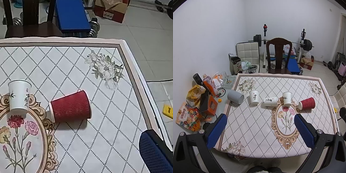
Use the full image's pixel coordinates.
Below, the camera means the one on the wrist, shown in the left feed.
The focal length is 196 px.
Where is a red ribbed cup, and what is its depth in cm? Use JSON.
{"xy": [70, 106], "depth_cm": 53.1}
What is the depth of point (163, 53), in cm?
199.6
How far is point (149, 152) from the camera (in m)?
0.095
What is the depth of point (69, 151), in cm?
51.6
